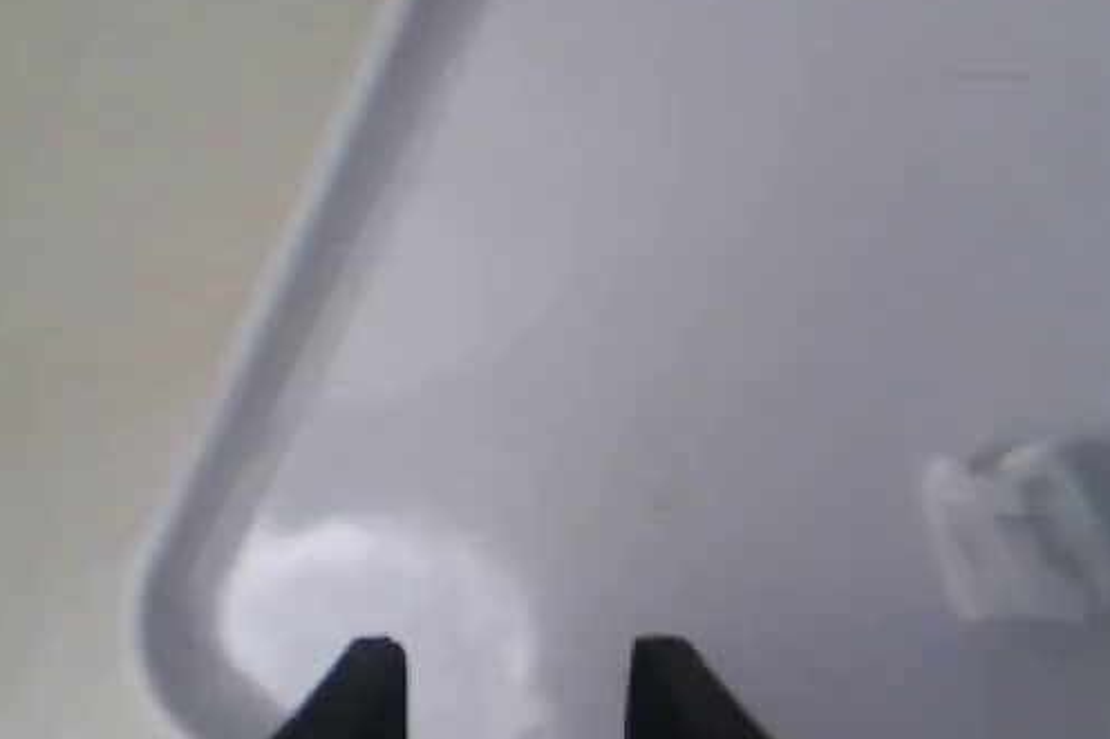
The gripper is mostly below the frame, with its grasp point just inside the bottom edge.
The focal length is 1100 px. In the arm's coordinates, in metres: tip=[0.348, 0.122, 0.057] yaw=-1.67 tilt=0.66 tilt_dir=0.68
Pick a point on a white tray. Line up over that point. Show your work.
White tray: at (690, 236)
Spot straight below the gripper: (727, 651)
Error right in the image ~ -0.007 m
Error up in the image ~ 0.074 m
Image right, in the arm's axes = (cos(yaw), sin(yaw)) = (cos(-1.67), sin(-1.67)) = (-0.099, -0.995)
Image up, in the arm's axes = (-sin(yaw), cos(yaw)) = (0.995, -0.099)
Move = error right * image right + error up * image up = -0.007 * (-0.099, -0.995) + 0.074 * (0.995, -0.099) = (0.074, 0.000) m
Target = tip + move = (0.348, 0.122) + (0.074, 0.000) = (0.422, 0.122) m
Length of the move = sqrt(0.074**2 + 0.000**2) = 0.074 m
Lined up already (within 0.02 m)? 0.074 >= 0.02, so no
